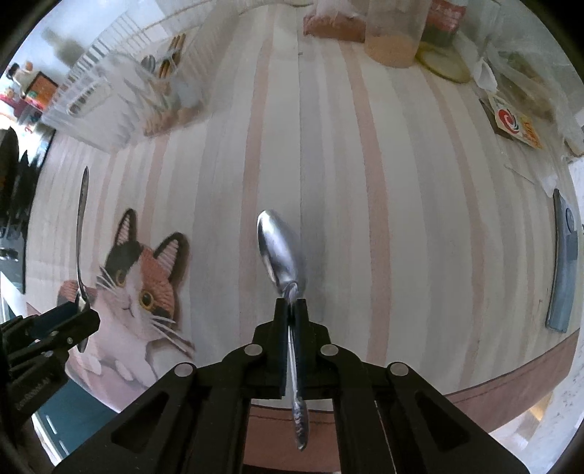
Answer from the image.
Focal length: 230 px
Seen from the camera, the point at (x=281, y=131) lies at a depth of 6.3 inches.
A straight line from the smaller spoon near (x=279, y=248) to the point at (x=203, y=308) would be 3.0 inches long.
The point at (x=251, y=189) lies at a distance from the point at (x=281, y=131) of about 2.1 inches.
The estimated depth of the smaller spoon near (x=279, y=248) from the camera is 5.4 inches.
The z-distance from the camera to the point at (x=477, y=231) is 5.3 inches.
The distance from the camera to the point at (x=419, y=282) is 5.4 inches.
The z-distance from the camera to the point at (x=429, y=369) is 5.1 inches.
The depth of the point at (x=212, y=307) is 6.1 inches.
